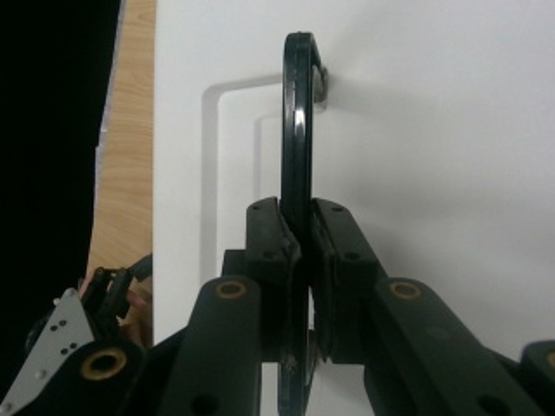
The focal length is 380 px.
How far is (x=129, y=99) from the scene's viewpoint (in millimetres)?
420

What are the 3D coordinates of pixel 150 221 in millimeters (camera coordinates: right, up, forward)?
(-139, -14, 407)

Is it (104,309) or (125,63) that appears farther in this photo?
(125,63)

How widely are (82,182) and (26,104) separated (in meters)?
0.130

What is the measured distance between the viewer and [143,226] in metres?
0.413

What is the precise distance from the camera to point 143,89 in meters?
0.408

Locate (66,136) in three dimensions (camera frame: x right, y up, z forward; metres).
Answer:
(-0.307, 0.105, 0.536)

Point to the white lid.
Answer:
(458, 174)

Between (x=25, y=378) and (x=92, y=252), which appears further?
(x=92, y=252)

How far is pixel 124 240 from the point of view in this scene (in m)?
0.431

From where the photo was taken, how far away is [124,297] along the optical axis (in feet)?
1.155

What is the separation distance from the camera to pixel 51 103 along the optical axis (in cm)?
51.3

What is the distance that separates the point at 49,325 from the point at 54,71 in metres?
0.385

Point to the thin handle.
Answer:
(295,130)

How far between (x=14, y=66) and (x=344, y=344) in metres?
0.574

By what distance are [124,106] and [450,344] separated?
441 millimetres

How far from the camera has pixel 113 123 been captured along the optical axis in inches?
17.19

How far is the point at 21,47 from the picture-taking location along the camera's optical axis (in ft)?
1.561

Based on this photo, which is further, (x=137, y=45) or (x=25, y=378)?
(x=137, y=45)
